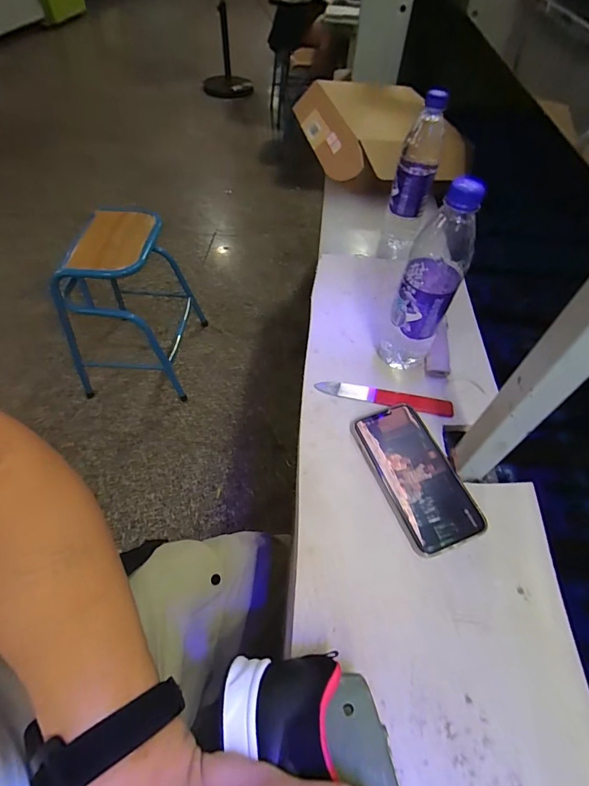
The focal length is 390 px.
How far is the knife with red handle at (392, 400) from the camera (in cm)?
48.7
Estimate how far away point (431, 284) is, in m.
0.408
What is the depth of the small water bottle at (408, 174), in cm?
63.3
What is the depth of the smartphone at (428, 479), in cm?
42.4
